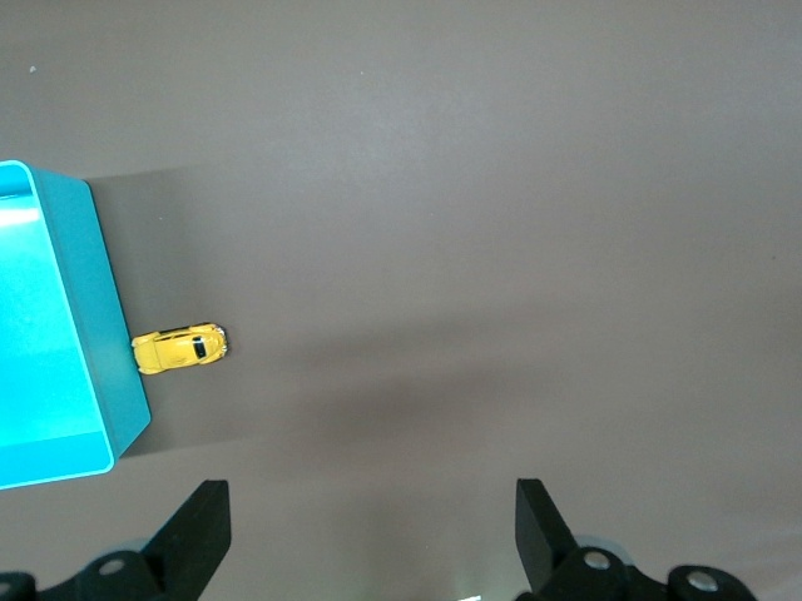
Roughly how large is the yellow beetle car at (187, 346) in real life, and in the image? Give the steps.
True size ≈ 10.9 cm
Opposite edges: (135, 356), (226, 339)
Apparent size = √((226 - 135)² + (356 - 339)²) = 93 px
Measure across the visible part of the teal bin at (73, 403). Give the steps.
True size ≈ 32.2 cm
Opposite edges: (75, 179), (75, 476)
Apparent size = 476 - 179 = 297 px
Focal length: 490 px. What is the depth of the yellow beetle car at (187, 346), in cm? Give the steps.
Distance = focal length × true size / apparent size = 490 × 10.9 / 93 = 57.4 cm
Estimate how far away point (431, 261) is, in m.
0.581
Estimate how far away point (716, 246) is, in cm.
58.6
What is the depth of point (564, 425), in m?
0.627
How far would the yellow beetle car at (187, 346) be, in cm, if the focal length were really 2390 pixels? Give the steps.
Distance = focal length × true size / apparent size = 2390 × 10.9 / 93 = 280.1 cm
